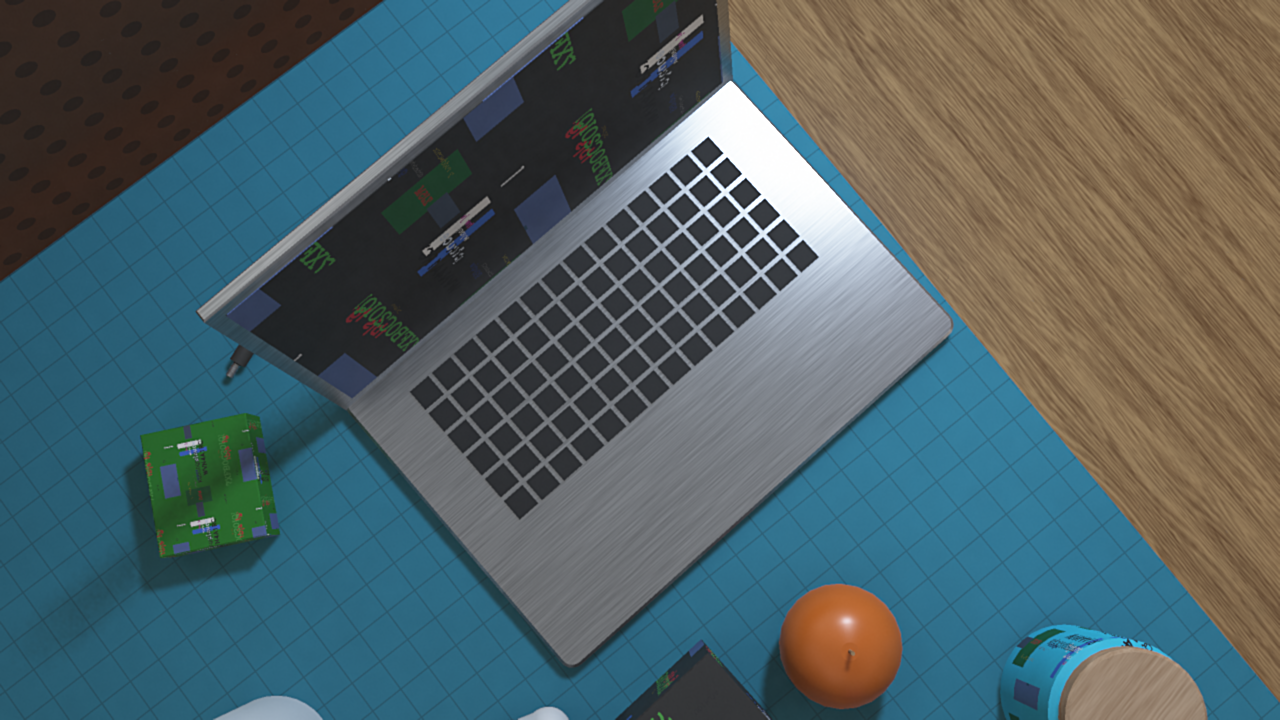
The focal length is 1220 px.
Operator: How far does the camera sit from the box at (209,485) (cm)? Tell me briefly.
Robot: Roughly 77.6 centimetres from the viewpoint.
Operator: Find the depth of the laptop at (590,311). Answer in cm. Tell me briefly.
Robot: Close to 80.9 centimetres.
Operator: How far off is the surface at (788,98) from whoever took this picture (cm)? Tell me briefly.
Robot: That's 163.8 centimetres.
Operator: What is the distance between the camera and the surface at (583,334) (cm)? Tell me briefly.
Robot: Somewhere near 80.7 centimetres.
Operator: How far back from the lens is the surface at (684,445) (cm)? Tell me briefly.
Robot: Around 79.9 centimetres.
